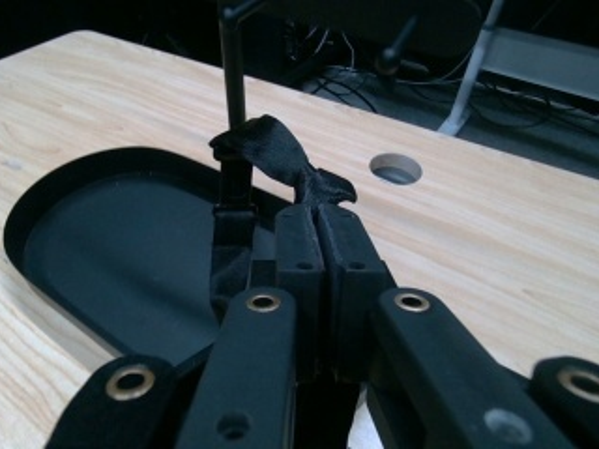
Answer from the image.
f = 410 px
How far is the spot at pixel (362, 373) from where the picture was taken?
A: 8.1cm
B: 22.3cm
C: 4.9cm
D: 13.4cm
A
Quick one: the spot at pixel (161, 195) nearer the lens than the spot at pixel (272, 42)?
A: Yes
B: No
A
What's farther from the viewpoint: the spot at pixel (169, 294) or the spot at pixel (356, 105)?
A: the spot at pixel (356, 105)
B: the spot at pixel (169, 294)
A
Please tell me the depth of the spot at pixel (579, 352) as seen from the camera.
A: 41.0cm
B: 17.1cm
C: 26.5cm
C
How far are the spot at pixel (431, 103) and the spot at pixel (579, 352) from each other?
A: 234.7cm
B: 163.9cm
B
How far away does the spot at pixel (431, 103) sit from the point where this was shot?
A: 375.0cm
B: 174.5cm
B
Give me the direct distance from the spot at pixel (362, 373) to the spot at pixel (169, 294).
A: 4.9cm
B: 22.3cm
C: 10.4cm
B
